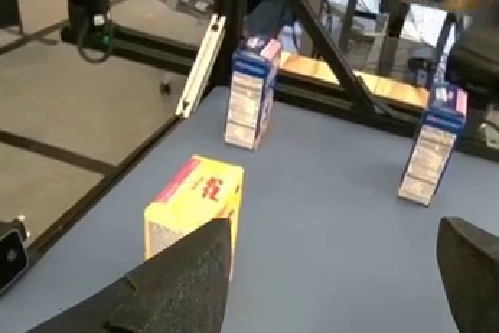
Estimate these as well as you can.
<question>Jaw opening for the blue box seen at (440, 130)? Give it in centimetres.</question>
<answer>about 4 centimetres</answer>
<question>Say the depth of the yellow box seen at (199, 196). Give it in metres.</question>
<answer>about 0.31 metres</answer>
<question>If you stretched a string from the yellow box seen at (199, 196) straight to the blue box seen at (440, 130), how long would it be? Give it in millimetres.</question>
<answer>about 280 millimetres</answer>
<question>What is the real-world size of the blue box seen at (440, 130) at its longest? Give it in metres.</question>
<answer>about 0.13 metres</answer>
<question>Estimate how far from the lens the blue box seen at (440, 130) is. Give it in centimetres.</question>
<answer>about 48 centimetres</answer>
